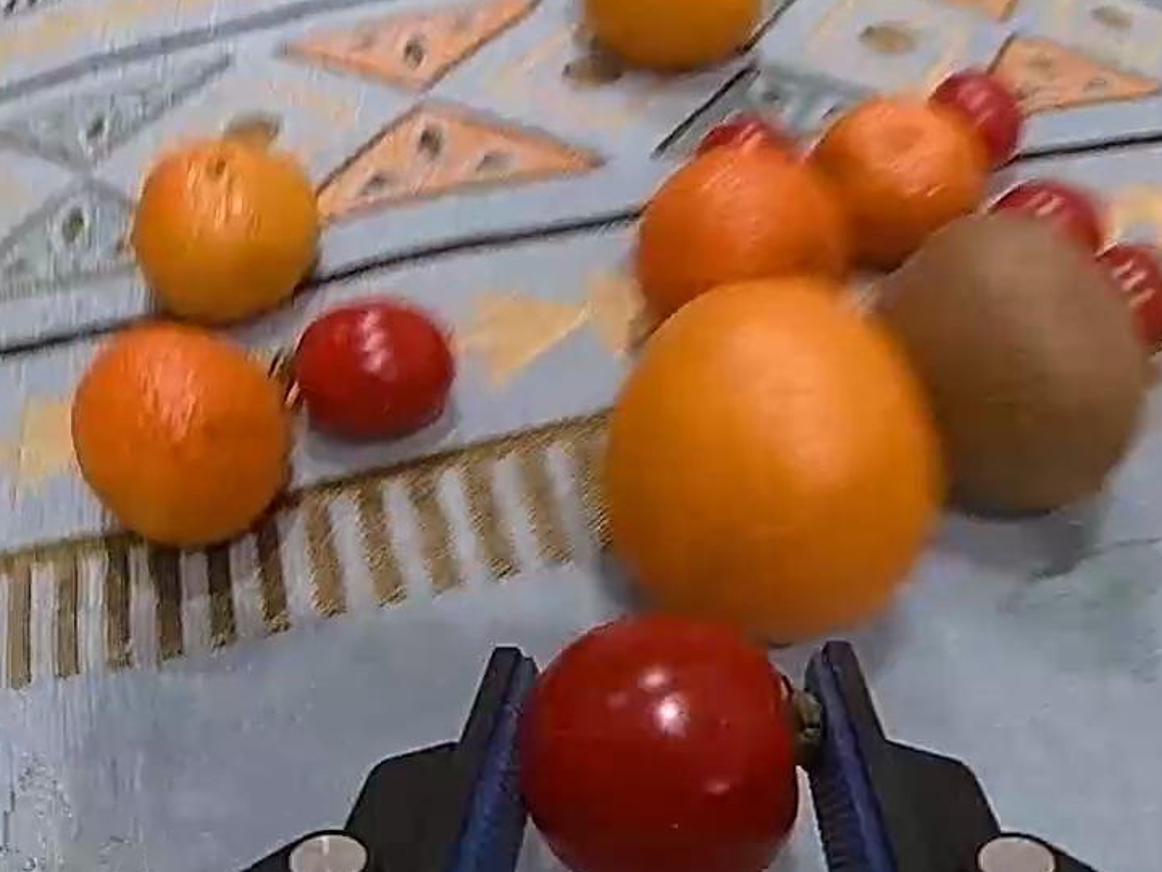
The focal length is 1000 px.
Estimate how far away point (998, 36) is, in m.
0.315
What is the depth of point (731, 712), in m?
0.103
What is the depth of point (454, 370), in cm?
19.3
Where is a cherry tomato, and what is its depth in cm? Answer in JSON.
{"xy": [660, 777], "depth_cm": 9.9}
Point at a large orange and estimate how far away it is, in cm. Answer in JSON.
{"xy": [777, 456], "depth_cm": 13.9}
